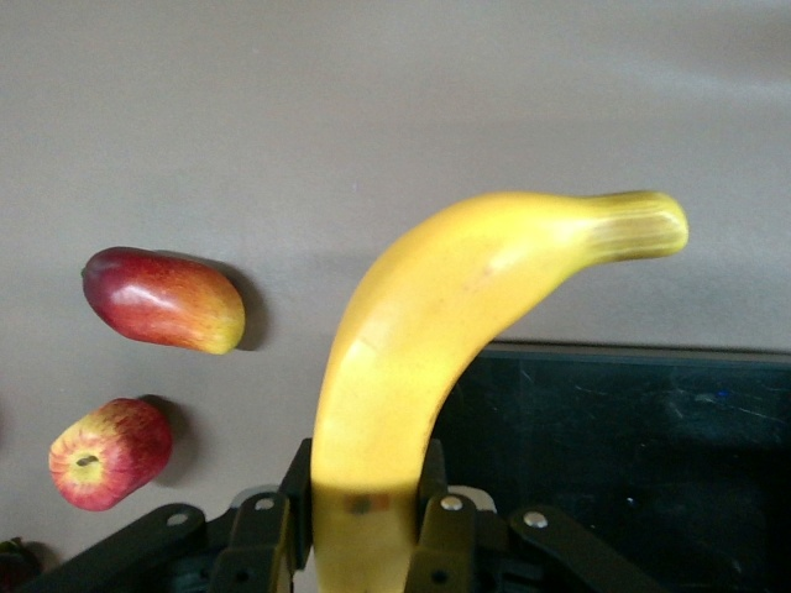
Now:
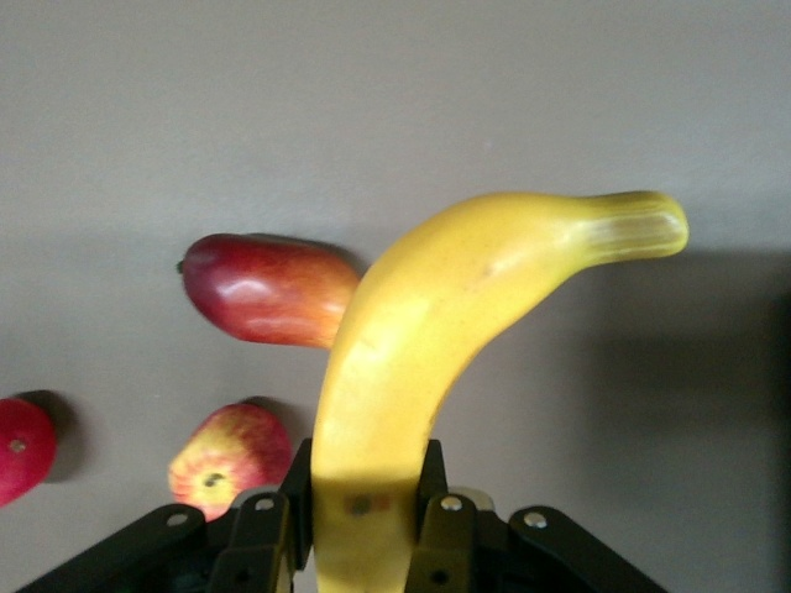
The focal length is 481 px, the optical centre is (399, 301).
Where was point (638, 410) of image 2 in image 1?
[478, 428]
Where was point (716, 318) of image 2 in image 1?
[544, 348]
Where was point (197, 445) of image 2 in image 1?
[75, 428]
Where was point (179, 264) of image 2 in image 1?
[81, 271]
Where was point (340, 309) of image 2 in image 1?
[210, 314]
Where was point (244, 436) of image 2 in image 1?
[119, 423]
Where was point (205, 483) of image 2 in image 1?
[78, 463]
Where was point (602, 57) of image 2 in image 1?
[450, 123]
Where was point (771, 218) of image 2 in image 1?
hidden
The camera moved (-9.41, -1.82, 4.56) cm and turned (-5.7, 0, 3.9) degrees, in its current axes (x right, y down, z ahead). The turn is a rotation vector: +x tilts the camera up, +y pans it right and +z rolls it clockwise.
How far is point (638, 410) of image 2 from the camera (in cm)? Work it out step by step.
Match in image 1: (478, 428)
Lens distortion: small
Corrected for the turn = (478, 428) rotated by (5.7, 0, -3.9) degrees = (483, 372)
Disparity in x = 483 - 638 = -155 px
Pixels from centre = 483 - 399 = 84 px
Depth = (focal length · move right - pixels from centre · move ahead) / disparity = (481 · (-9.41) - 84 · 4.56) / (-155) = (-4526.21 - 383.04) / (-155) = -4909.25 / (-155) = 31.7 cm
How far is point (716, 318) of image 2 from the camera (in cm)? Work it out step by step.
Match in image 1: (544, 348)
Lens distortion: small
Corrected for the turn = (544, 348) rotated by (5.7, 0, -3.9) degrees = (545, 290)
Disparity in x = 545 - 716 = -171 px
Pixels from centre = 545 - 399 = 146 px
Depth = (focal length · move right - pixels from centre · move ahead) / disparity = (481 · (-9.41) - 146 · 4.56) / (-171) = (-4526.21 - 665.76) / (-171) = -5191.97 / (-171) = 30.4 cm
